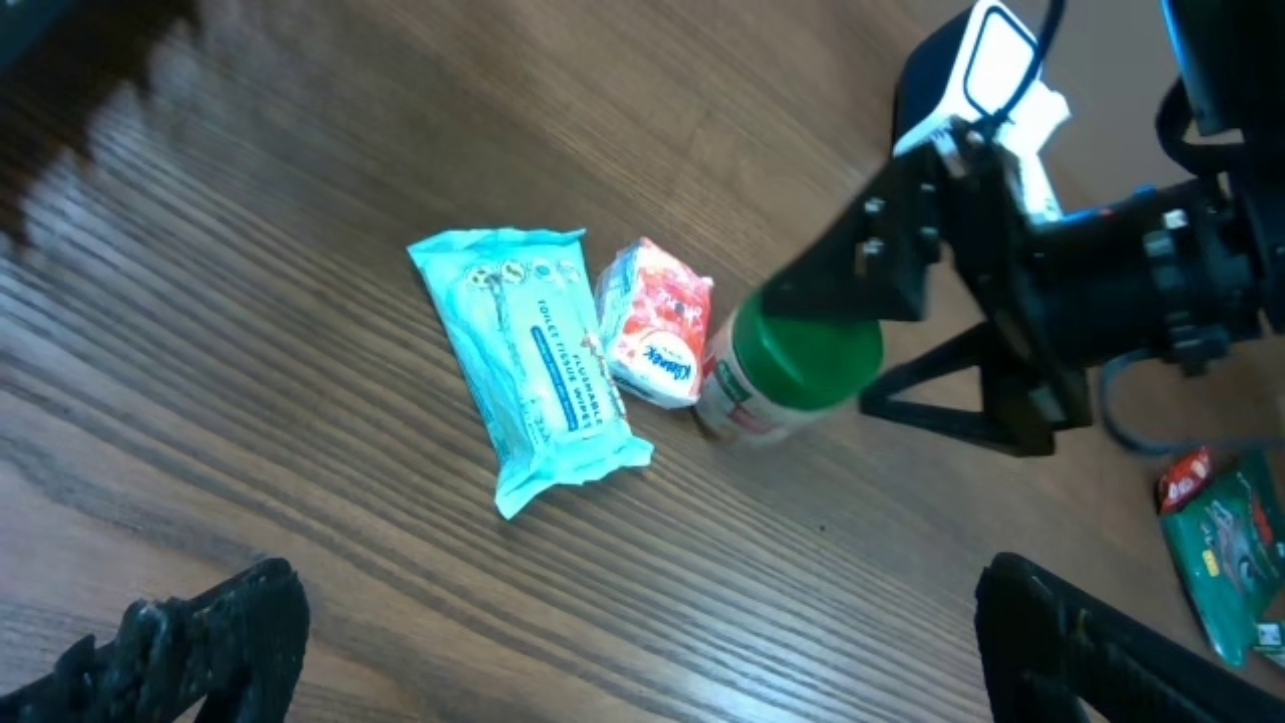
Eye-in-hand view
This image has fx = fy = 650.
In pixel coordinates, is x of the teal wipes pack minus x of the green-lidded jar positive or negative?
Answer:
negative
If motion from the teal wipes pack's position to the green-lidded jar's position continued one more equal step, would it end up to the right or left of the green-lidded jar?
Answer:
right
